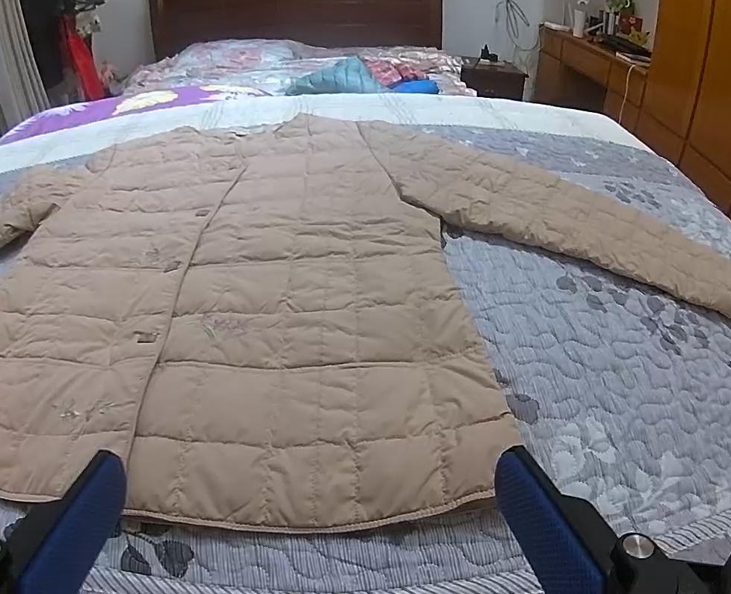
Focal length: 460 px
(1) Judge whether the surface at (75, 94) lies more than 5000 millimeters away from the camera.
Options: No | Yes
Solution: No
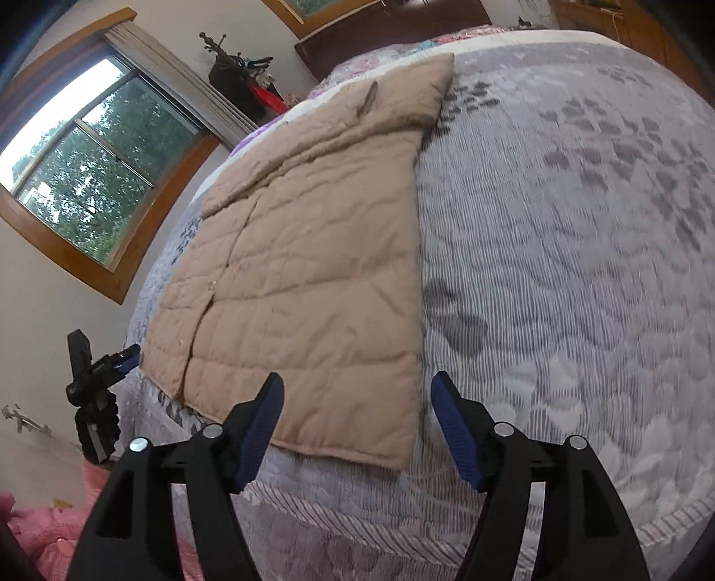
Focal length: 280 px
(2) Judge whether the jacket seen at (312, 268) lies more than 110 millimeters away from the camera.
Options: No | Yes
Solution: Yes
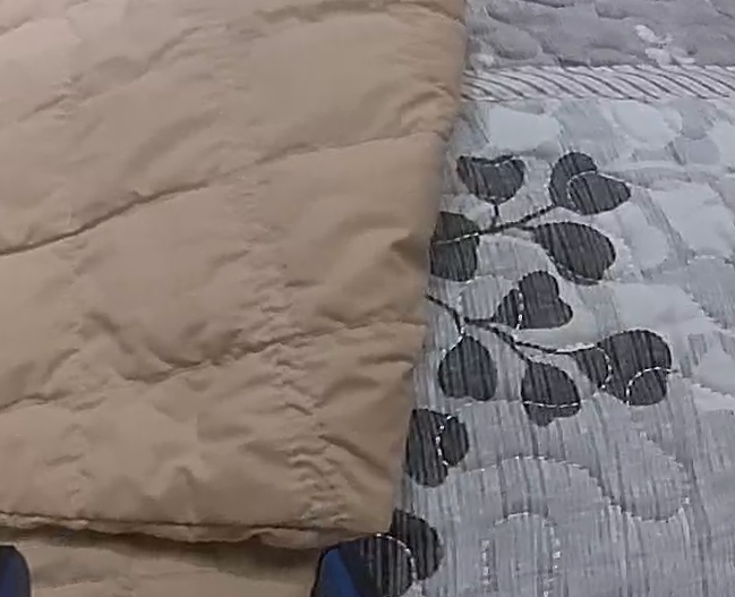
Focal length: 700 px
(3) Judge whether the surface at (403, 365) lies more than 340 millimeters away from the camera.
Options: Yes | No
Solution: No
